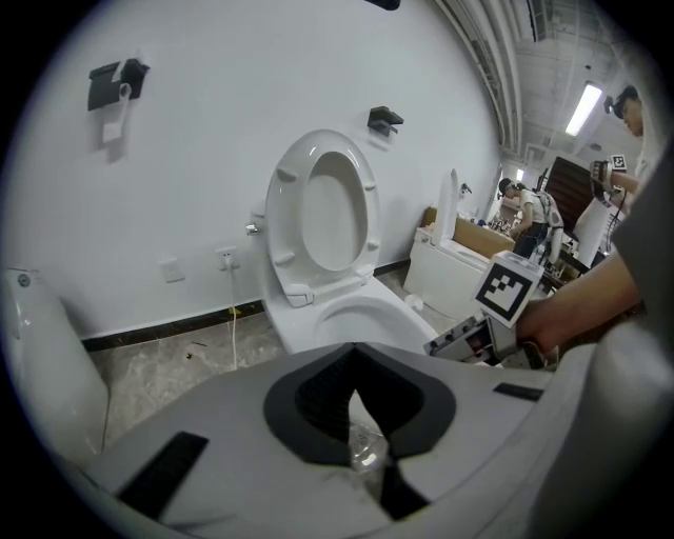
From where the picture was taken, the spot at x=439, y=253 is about 36.7 inches away.
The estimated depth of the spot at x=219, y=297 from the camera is 24.5 inches.
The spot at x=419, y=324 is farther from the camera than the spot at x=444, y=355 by 8.4 inches.
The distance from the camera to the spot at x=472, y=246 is 42.5 inches.
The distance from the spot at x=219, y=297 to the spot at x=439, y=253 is 49.3 inches.
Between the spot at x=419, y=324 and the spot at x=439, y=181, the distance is 55.9 inches.
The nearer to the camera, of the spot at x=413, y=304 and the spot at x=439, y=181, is the spot at x=413, y=304.
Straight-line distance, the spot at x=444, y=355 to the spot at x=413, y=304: 36.0 inches.
